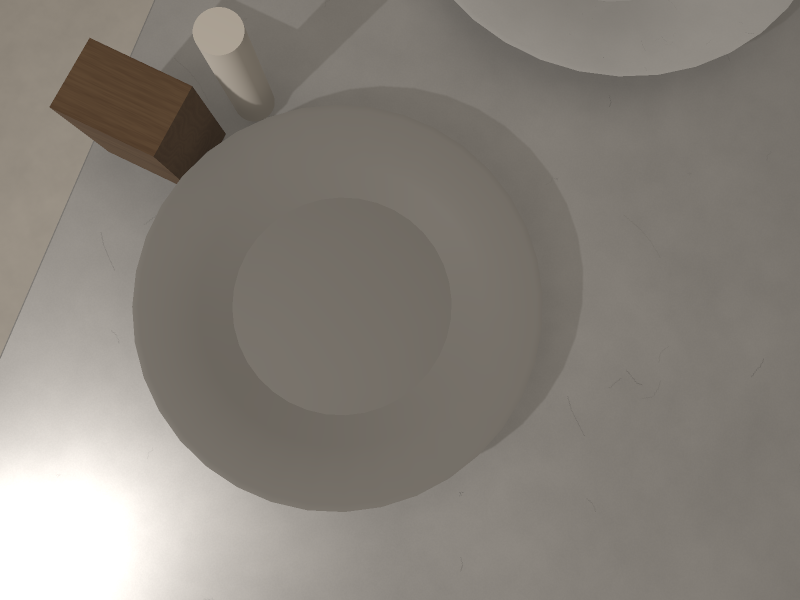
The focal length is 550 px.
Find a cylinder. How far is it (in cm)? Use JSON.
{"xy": [234, 62], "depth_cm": 25.2}
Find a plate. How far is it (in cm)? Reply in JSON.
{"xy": [337, 308], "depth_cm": 29.8}
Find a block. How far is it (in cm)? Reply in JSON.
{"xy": [137, 111], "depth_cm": 25.4}
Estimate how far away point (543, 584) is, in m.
0.290
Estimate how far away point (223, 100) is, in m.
0.313
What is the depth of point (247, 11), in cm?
31.9
